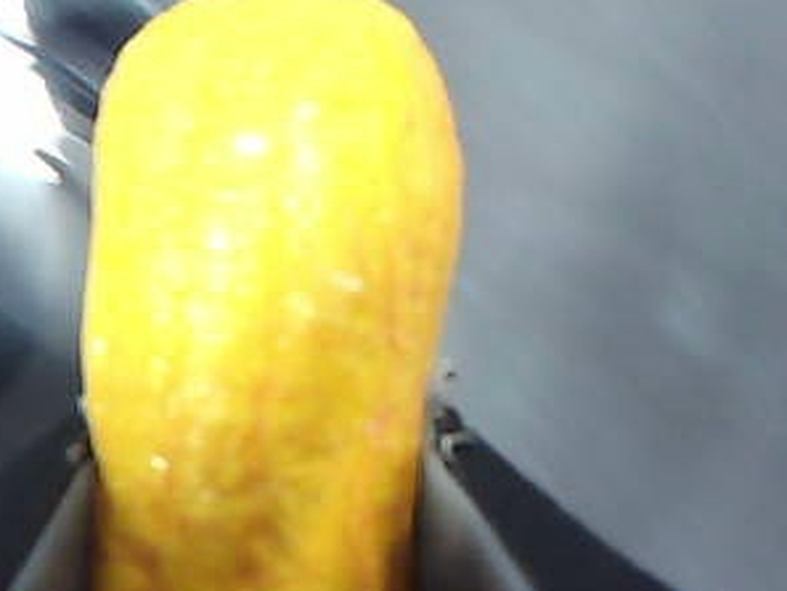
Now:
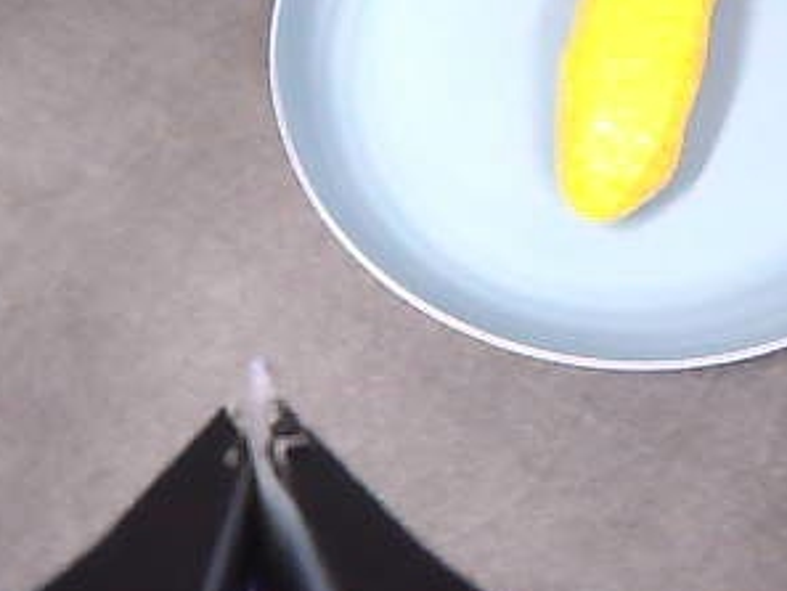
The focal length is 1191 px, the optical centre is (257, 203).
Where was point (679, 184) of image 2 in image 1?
out of view
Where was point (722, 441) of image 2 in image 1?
out of view
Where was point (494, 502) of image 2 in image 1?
out of view
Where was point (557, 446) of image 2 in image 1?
out of view
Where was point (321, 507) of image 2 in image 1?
on the gripper
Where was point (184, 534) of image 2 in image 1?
on the gripper
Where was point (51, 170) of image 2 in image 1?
out of view
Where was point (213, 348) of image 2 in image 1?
out of view
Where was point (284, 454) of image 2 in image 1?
on the gripper
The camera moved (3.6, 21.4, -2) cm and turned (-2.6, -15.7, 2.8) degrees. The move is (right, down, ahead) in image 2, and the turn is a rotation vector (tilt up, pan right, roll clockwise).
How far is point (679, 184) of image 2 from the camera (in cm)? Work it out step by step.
Same point in image 1: out of view, so can't triangulate
Depth ≈ 33.3 cm
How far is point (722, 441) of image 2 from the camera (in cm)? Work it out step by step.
Same point in image 1: out of view, so can't triangulate
Depth ≈ 30.9 cm
